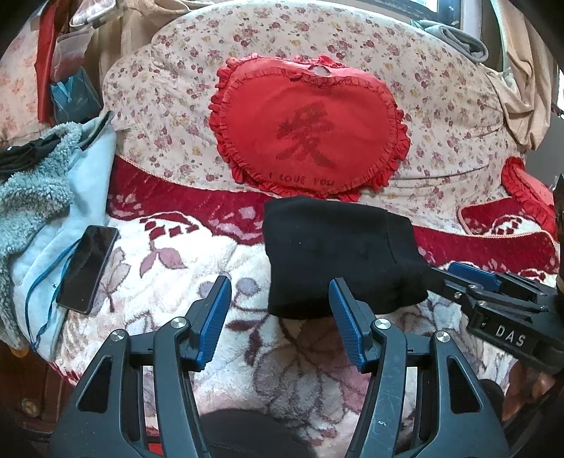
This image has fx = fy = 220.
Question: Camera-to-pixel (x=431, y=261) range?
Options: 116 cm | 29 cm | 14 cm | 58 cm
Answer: 29 cm

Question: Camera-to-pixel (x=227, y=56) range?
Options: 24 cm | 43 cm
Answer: 43 cm

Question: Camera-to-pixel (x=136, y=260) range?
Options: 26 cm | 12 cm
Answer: 26 cm

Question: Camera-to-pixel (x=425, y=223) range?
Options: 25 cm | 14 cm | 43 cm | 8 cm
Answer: 43 cm

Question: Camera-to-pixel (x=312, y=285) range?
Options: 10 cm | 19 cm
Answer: 19 cm

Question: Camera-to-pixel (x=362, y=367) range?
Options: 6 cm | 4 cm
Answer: 6 cm

